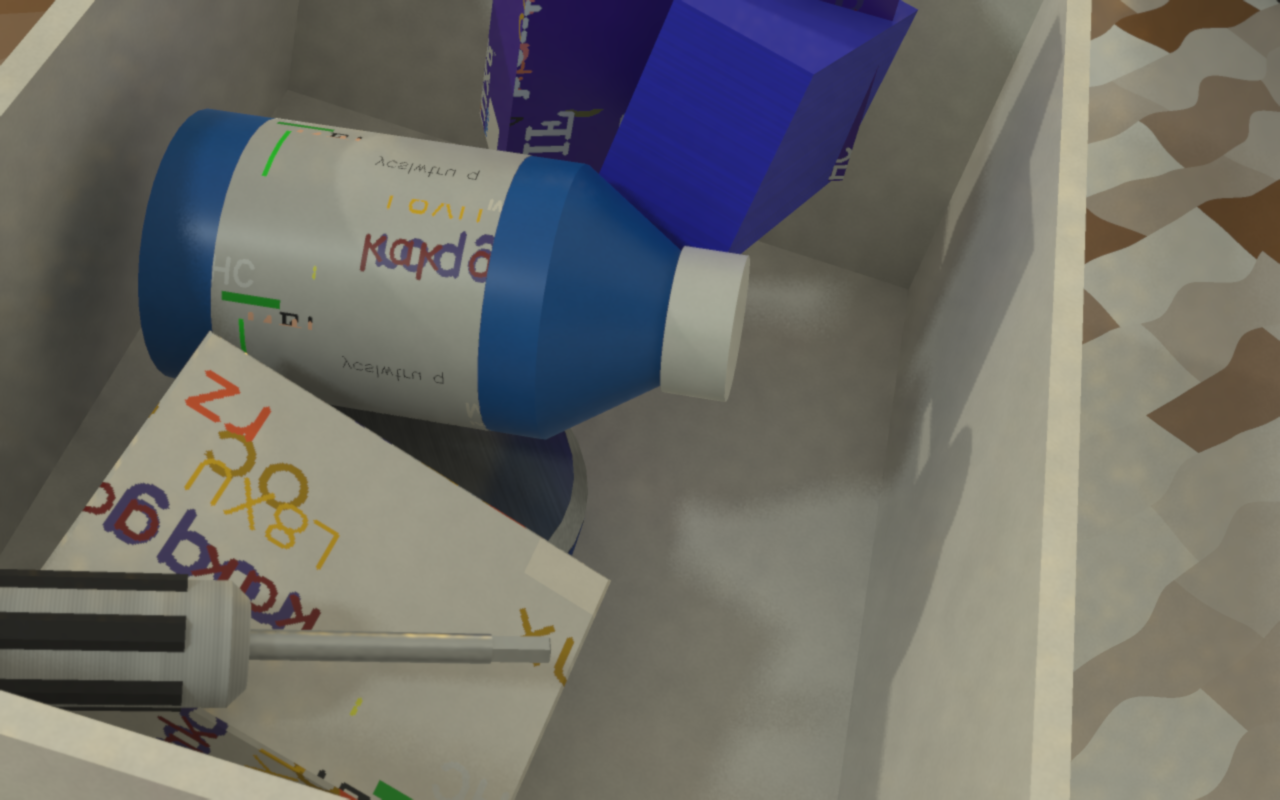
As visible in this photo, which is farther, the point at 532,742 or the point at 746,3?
the point at 746,3

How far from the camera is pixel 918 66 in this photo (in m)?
0.48

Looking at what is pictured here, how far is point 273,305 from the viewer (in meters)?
0.35

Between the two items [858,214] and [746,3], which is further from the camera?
[858,214]

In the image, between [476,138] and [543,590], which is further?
[476,138]

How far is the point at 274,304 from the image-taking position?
0.35 meters

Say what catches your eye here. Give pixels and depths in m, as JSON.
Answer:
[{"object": "bottle", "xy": [427, 276], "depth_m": 0.345}]

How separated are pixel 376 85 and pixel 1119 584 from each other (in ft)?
0.81

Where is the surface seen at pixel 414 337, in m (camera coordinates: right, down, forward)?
(-0.043, -0.012, 0.348)

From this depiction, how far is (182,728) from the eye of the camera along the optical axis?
30.6cm

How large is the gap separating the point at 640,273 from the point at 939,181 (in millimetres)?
171

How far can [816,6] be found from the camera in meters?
0.40

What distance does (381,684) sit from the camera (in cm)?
31.7

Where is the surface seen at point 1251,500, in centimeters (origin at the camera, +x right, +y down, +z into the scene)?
(16.9, 2.8, 50.2)

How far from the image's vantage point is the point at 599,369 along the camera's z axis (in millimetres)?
353

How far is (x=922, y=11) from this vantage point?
0.47m

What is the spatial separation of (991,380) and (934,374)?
0.219 ft

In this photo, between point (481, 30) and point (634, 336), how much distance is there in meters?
0.17
